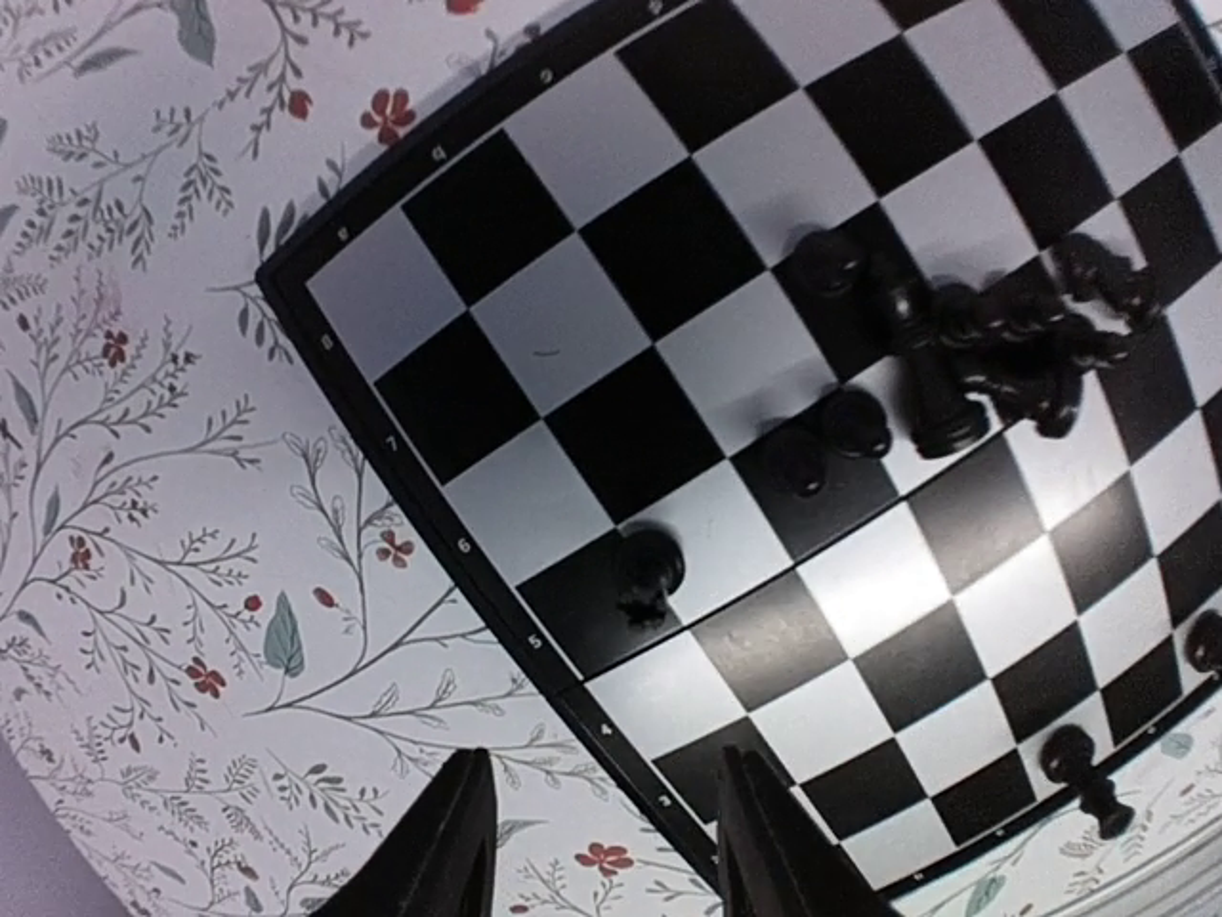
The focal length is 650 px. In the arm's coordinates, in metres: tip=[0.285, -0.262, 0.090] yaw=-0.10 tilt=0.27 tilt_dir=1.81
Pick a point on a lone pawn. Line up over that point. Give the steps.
Lone pawn: pixel (648, 566)
Where the gripper would land: (634, 603)
Offset right in the picture ≈ 0.005 m
Offset up in the picture ≈ 0.014 m
Picture right, in the arm's axes = (cos(yaw), sin(yaw)) = (cos(-0.10), sin(-0.10)) = (0.995, -0.100)
Picture up, in the arm's axes = (-sin(yaw), cos(yaw)) = (0.100, 0.995)
Move = offset right × picture right + offset up × picture up = 0.005 × (0.995, -0.100) + 0.014 × (0.100, 0.995) = (0.006, 0.013) m
Target = tip + move = (0.285, -0.262) + (0.006, 0.013) = (0.291, -0.249) m
Distance to move = √(0.006² + 0.013²) = 0.014 m
Lined up to begin with (within 0.02 m)? 0.014 < 0.02, so yes
